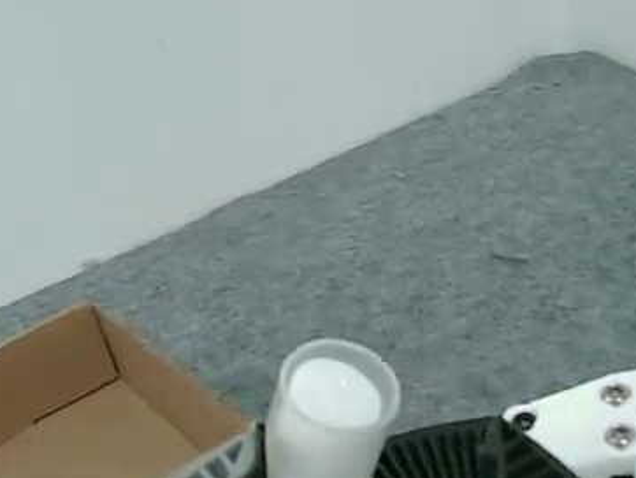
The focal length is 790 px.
foreground pick, the spot at pixel (549,276) vs the spot at pixel (561,123) = The spot at pixel (549,276).
depth reading for the spot at pixel (257,109) = 0.61 metres.
range to the spot at pixel (204,333) = 0.47 metres.
the spot at pixel (549,276) → the spot at pixel (204,333) length = 0.21 metres.
